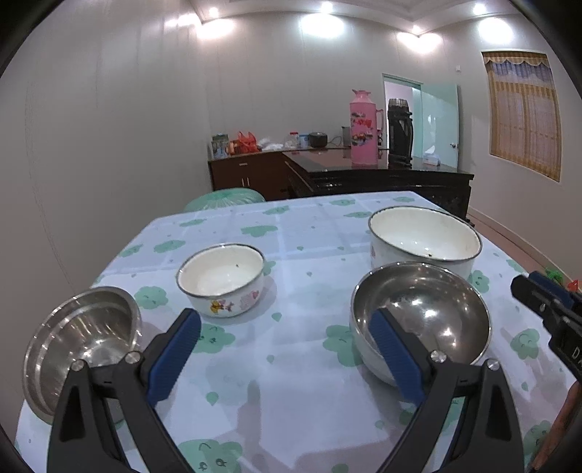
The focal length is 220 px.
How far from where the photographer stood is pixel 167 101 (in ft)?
3.841

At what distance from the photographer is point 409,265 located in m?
0.192

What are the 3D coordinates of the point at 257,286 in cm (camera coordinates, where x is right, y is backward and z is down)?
(-2.8, -23.3, 4.0)

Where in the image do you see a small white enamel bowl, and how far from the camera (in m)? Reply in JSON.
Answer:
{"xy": [222, 278], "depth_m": 0.299}

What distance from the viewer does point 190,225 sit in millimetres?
489

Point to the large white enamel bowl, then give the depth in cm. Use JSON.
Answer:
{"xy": [423, 238], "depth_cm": 29.2}

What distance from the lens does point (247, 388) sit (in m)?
0.160

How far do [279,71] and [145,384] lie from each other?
321.9cm

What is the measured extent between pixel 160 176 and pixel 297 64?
8.002 feet

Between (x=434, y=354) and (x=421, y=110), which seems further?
(x=421, y=110)

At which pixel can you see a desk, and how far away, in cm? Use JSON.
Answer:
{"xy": [302, 363], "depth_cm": 18.0}

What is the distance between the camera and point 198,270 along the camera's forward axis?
27.4 centimetres

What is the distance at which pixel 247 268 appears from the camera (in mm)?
292

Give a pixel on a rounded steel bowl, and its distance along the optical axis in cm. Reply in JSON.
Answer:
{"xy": [422, 320], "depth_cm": 17.0}

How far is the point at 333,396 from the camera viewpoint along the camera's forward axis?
5.82 inches

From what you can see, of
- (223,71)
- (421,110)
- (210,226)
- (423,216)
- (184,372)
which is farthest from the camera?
(421,110)

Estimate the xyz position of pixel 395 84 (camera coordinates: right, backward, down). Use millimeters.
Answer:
(1747, -2440, -2573)

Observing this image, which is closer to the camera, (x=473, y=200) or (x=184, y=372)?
(x=184, y=372)

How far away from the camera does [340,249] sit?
343mm

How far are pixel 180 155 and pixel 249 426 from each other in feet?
5.971

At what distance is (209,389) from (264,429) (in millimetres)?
61
